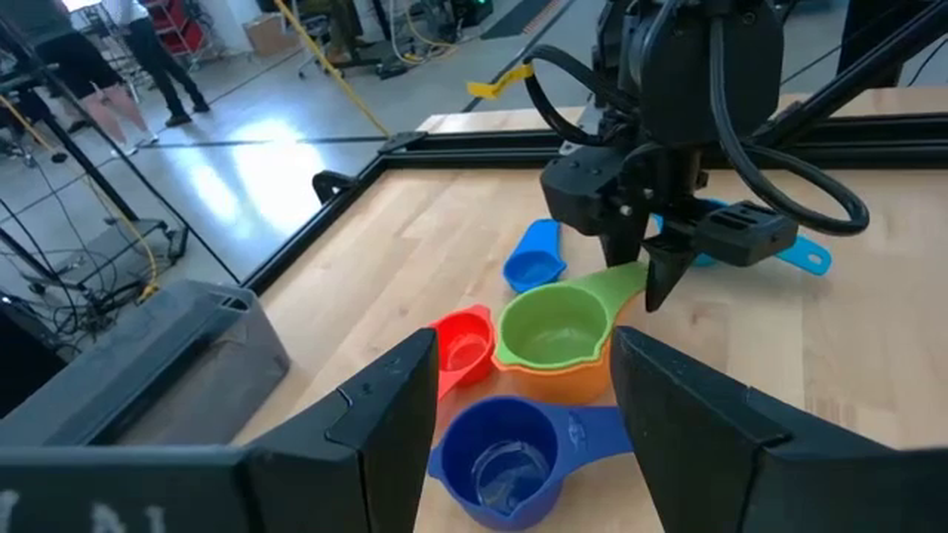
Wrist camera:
- the dark blue round measuring cup at (501, 459)_width: 9.6 cm.
- est. distance the orange plastic measuring cup at (582, 379) to the red measuring cup at (462, 344): 11.8 cm.
- viewer distance to the dark blue round measuring cup at (501, 459): 32.2 cm.
- the orange plastic measuring cup at (582, 379) observed depth: 32.4 cm.
